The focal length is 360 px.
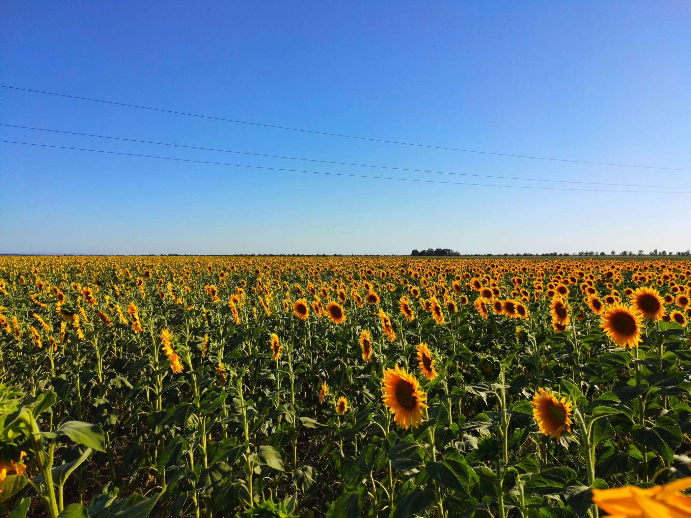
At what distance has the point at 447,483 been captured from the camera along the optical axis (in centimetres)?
194

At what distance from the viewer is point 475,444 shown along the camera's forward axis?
259cm

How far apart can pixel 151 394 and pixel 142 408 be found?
39 cm

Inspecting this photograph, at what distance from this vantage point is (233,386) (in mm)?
3729

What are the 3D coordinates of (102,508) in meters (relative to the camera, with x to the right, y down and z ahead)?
(-0.87, 0.90, 1.30)

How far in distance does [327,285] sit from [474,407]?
6.47 m

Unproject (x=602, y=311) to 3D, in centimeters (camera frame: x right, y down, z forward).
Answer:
(339, 70, 476)

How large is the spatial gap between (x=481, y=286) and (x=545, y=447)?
7293mm

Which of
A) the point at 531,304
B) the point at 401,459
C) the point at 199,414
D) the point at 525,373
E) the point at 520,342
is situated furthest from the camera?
the point at 531,304

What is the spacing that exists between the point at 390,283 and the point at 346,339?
9.30 m

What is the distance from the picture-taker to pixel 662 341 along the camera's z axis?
11.5 feet

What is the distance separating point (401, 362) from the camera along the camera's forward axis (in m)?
4.75

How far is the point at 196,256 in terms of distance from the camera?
2355 inches

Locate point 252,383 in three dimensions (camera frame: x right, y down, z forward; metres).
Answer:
(-1.32, 1.76, 5.11)

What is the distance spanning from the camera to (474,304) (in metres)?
7.94

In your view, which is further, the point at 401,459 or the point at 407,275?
the point at 407,275

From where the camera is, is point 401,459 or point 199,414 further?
point 199,414

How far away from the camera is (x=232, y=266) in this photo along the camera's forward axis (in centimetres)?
2283

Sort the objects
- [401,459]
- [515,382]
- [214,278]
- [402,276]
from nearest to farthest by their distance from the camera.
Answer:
[401,459] < [515,382] < [402,276] < [214,278]

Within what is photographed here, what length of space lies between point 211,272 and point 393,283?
11.3 meters

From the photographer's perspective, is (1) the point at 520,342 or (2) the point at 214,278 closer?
(1) the point at 520,342

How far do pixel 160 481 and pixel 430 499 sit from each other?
130 inches

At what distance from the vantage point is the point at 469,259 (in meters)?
33.3
